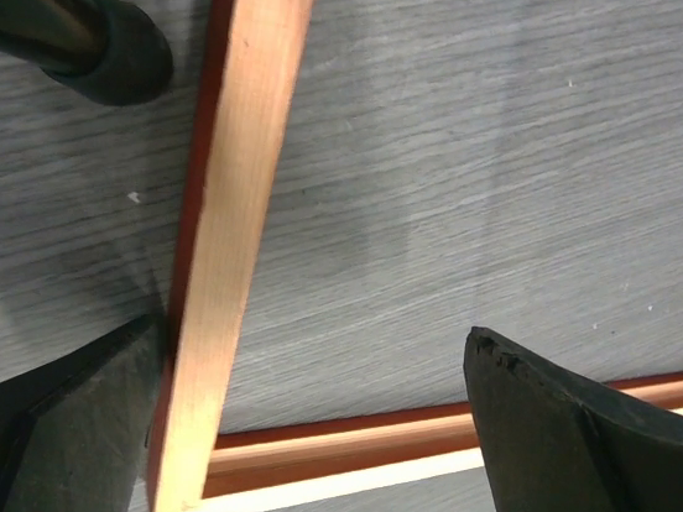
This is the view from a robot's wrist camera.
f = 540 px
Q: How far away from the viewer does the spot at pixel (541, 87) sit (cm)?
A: 16.0 cm, roughly.
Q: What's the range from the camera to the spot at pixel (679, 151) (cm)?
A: The spot at pixel (679, 151) sits about 20.4 cm away.
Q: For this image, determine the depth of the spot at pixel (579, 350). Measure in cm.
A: I'd estimate 25.6 cm.
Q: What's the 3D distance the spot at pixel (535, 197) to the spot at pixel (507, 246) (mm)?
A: It's about 20 mm.
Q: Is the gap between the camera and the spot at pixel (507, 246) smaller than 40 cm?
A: yes
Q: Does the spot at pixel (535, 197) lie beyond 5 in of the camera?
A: yes
